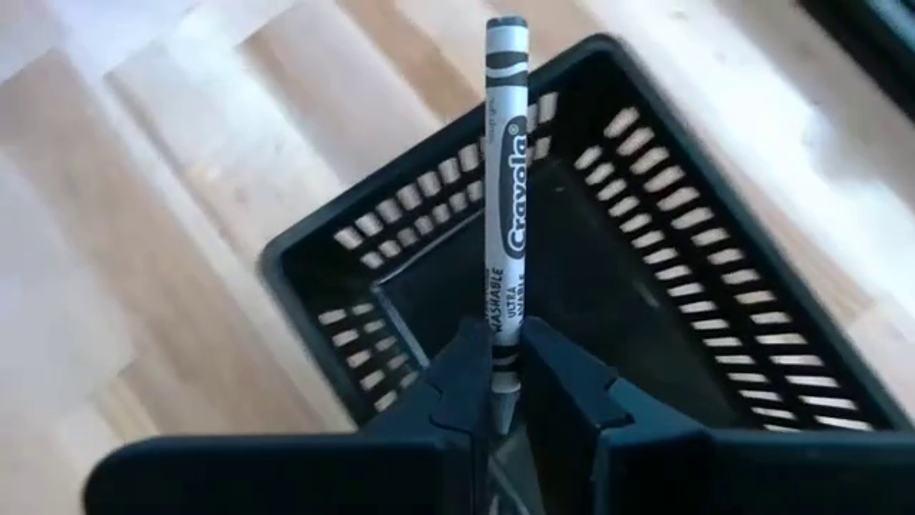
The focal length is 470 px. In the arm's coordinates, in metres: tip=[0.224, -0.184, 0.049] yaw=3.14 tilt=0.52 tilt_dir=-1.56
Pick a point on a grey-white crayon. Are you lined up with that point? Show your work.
Grey-white crayon: at (512, 206)
Going straight down, the gripper lands at: (495, 335)
Error right in the image ≈ -0.002 m
Error up in the image ≈ 0.023 m
Image right, in the arm's axes = (cos(yaw), sin(yaw)) = (cos(3.14), sin(3.14)) = (-1.000, 0.002)
Image up, in the arm's axes = (-sin(yaw), cos(yaw)) = (-0.002, -1.000)
Move = error right × image right + error up × image up = -0.002 × (-1.000, 0.002) + 0.023 × (-0.002, -1.000) = (0.002, -0.023) m
New position = tip + move = (0.224, -0.184) + (0.002, -0.023) = (0.226, -0.207) m
Distance to move = √(0.002² + (-0.023)²) = 0.023 m
Lined up (within 0.02 m)? 0.023 ≥ 0.02, so no
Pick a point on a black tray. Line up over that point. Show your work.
Black tray: at (665, 285)
Going straight down, the gripper lands at: (495, 335)
Error right in the image ≈ 0.058 m
Error up in the image ≈ 0.017 m
Image right, in the arm's axes = (cos(yaw), sin(yaw)) = (cos(3.14), sin(3.14)) = (-1.000, 0.002)
Image up, in the arm's axes = (-sin(yaw), cos(yaw)) = (-0.002, -1.000)
Move = error right × image right + error up × image up = 0.058 × (-1.000, 0.002) + 0.017 × (-0.002, -1.000) = (-0.058, -0.017) m
New position = tip + move = (0.224, -0.184) + (-0.058, -0.017) = (0.166, -0.201) m
Distance to move = √((-0.058)² + (-0.017)²) = 0.060 m
Lined up before moving (within 0.02 m)? 0.060 ≥ 0.02, so no
